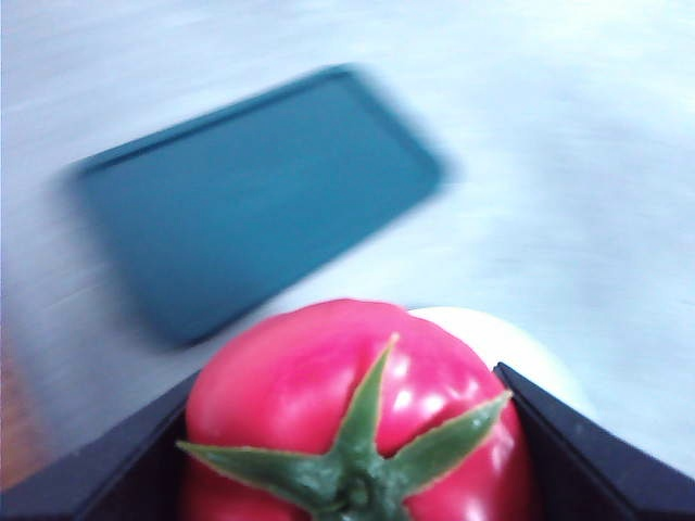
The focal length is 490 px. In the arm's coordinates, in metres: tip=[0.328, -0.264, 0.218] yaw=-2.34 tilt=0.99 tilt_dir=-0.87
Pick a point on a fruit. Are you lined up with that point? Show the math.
Fruit: at (358, 413)
Spot straight below the gripper: (359, 379)
Gap right in the picture ≈ -0.004 m
Gap up in the picture ≈ -0.018 m
Picture right, in the arm's axes = (cos(yaw), sin(yaw)) = (cos(-2.34), sin(-2.34)) = (-0.696, -0.718)
Picture up, in the arm's axes = (-sin(yaw), cos(yaw)) = (0.718, -0.696)
Move = gap right * picture right + gap up * picture up = -0.004 * (-0.696, -0.718) + (-0.018) * (0.718, -0.696) = (-0.010, 0.015) m
New position = tip + move = (0.328, -0.264) + (-0.010, 0.015) = (0.318, -0.249) m
Distance to move = sqrt((-0.010)^2 + 0.015^2) = 0.018 m
Lined up (within 0.02 m)? 0.018 < 0.02, so yes
